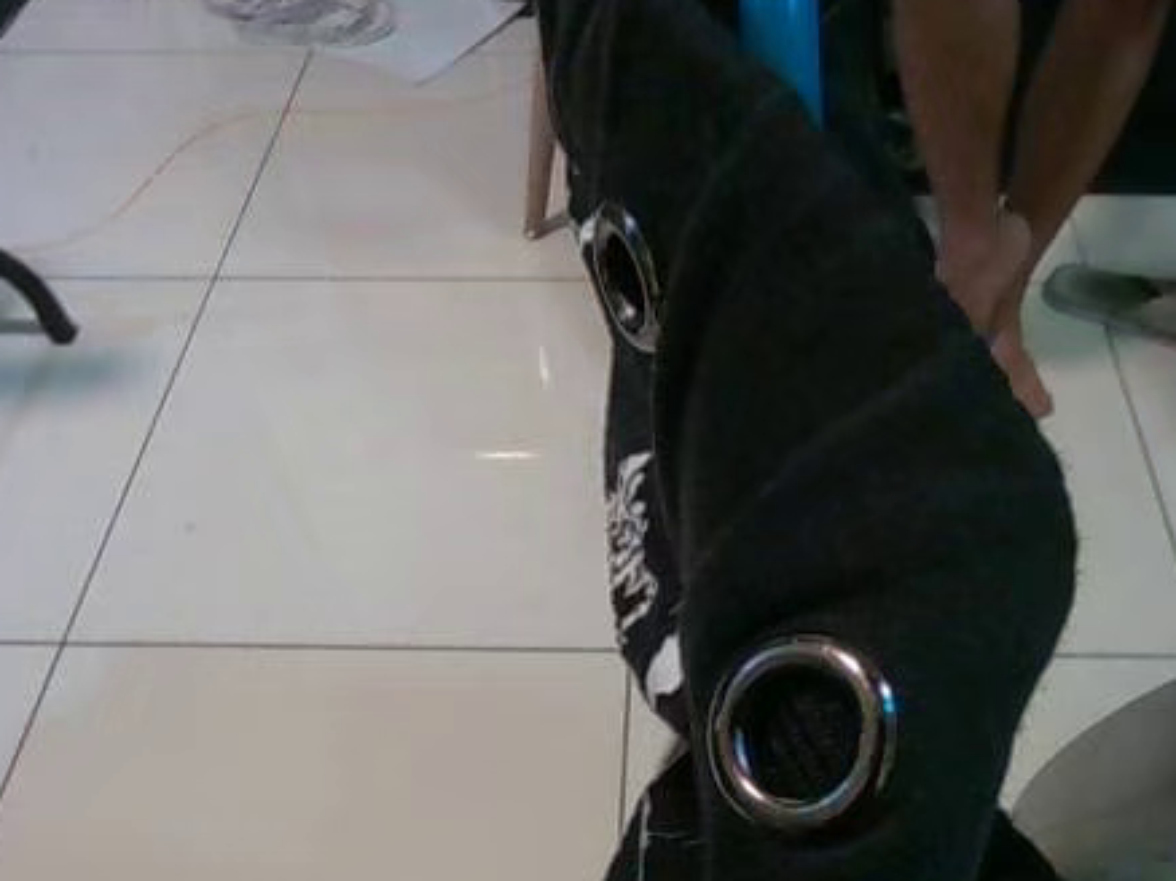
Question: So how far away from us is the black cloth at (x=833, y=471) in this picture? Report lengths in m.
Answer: 0.07 metres.

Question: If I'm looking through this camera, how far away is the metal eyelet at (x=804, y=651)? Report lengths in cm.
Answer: 7 centimetres.

